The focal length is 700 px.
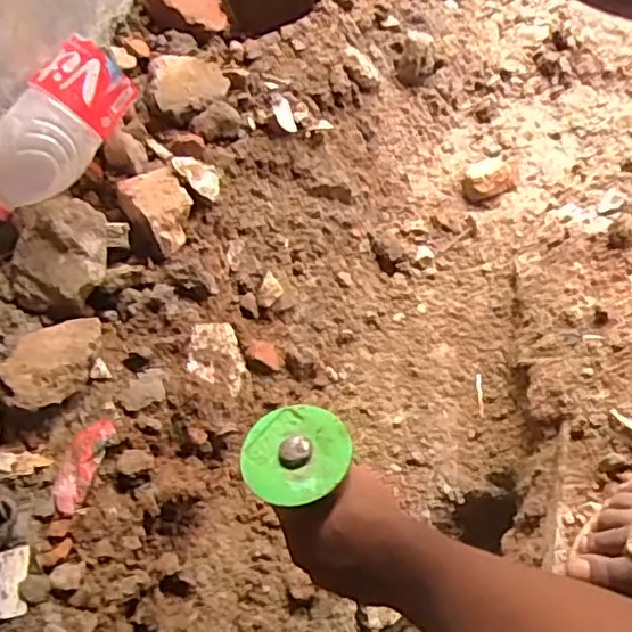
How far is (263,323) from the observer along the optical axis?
82.5 centimetres

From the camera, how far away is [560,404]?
2.187 feet

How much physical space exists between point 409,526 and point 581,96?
102.9cm

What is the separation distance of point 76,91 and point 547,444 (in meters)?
0.588

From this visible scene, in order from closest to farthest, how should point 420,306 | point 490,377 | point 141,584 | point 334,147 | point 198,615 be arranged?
point 141,584 → point 198,615 → point 490,377 → point 420,306 → point 334,147

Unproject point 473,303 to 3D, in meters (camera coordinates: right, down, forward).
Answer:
(0.197, -0.016, 0.867)

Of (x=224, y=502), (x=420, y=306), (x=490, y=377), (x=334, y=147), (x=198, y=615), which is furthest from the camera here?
(x=334, y=147)

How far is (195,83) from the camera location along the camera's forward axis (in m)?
0.880

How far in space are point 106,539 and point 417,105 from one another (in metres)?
0.867

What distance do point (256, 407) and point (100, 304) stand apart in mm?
193

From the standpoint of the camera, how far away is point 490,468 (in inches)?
28.42

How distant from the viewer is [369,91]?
1.043 meters

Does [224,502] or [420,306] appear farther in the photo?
[420,306]

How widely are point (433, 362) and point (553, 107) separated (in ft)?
2.078

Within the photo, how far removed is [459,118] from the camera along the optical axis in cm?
117.4

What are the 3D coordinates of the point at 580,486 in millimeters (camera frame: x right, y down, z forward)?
(231, 149, 597)

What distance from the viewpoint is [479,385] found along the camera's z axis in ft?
2.568

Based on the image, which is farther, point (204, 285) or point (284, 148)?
point (284, 148)

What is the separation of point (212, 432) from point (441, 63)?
0.815m

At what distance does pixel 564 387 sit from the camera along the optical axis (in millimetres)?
671

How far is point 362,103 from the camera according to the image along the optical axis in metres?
1.035

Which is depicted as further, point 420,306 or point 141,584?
point 420,306

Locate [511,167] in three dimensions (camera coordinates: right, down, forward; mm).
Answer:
(302, -228, 1072)
